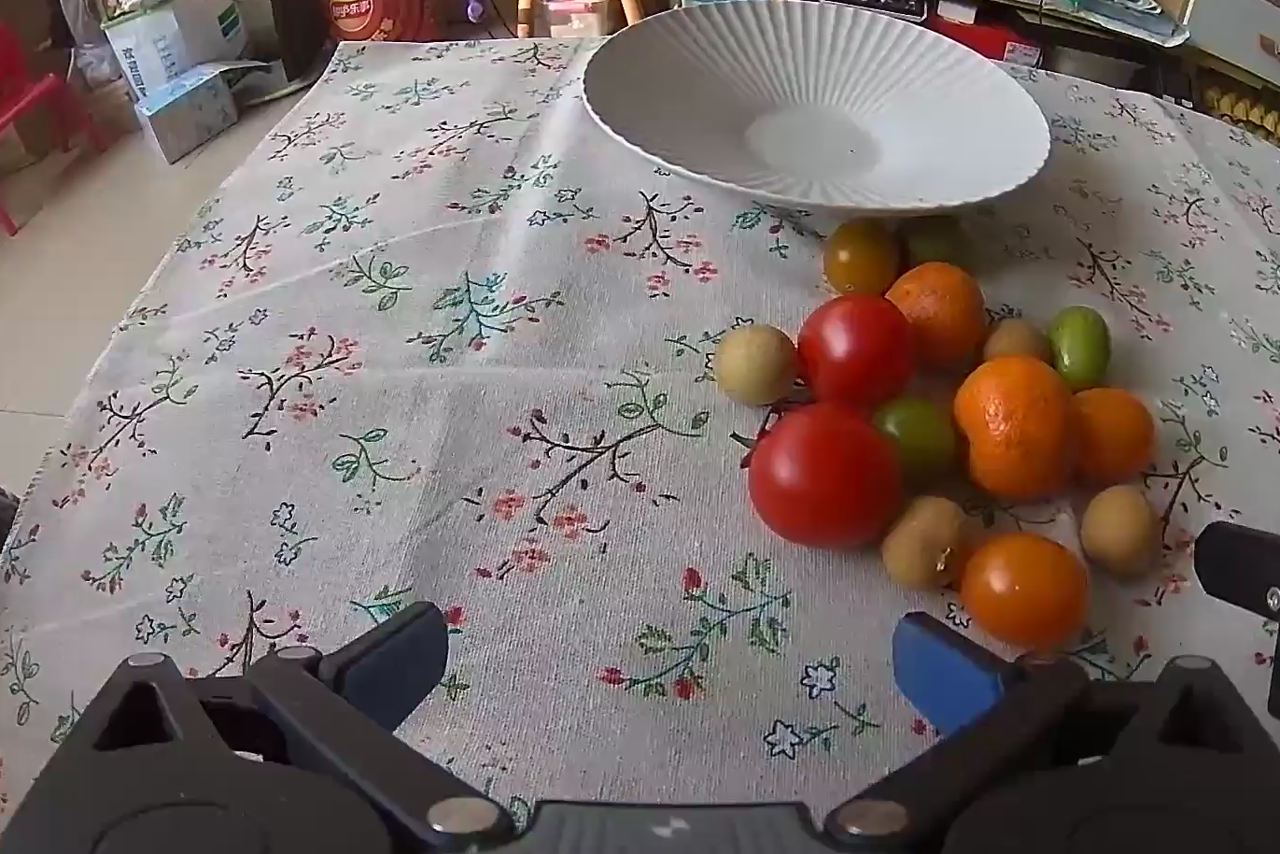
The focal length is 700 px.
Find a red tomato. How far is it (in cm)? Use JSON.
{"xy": [822, 474], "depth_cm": 17.0}
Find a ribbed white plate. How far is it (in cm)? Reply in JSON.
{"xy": [792, 103], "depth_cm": 31.7}
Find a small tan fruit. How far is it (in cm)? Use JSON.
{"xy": [1118, 524], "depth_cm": 16.8}
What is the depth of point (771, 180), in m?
0.256
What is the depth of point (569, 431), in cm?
21.6
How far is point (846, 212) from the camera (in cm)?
21.2
